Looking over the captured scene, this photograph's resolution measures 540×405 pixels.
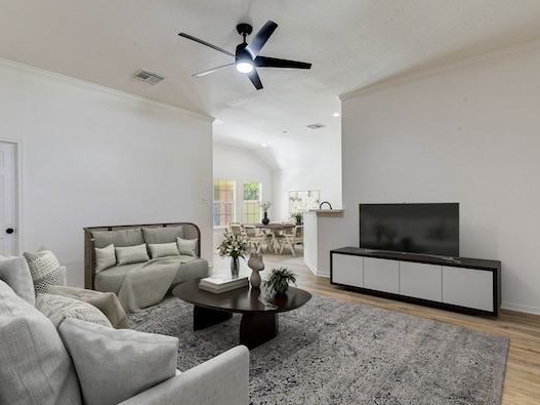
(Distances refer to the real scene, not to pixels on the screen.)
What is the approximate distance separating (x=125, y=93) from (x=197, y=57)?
183 centimetres

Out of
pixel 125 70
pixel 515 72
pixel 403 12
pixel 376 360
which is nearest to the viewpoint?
pixel 376 360

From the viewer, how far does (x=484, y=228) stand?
3651 mm

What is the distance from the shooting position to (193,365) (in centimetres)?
235

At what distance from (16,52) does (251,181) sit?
22.2 ft

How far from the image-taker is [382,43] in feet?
11.1

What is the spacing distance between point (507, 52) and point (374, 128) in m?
1.71

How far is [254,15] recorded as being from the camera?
2939mm

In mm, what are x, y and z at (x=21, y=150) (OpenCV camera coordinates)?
(-3073, -644, 3995)

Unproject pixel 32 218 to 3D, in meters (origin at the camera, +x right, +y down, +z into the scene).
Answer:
(-2.99, 0.21, 4.06)

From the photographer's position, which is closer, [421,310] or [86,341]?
[86,341]

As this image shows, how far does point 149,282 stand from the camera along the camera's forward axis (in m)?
3.69

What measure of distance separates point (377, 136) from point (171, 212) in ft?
12.0

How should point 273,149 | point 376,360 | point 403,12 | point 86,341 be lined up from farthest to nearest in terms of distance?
1. point 273,149
2. point 403,12
3. point 376,360
4. point 86,341

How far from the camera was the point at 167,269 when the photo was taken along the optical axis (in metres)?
3.89

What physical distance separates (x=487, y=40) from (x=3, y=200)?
5841 millimetres

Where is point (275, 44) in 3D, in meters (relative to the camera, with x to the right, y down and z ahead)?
(0.06, -1.73, 3.46)

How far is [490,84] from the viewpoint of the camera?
3.60 m

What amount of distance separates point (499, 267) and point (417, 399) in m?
2.14

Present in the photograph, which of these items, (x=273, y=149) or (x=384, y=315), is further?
(x=273, y=149)

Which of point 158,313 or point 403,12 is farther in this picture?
point 158,313

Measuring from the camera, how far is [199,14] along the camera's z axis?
2937 mm

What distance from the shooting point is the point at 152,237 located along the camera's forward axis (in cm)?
452
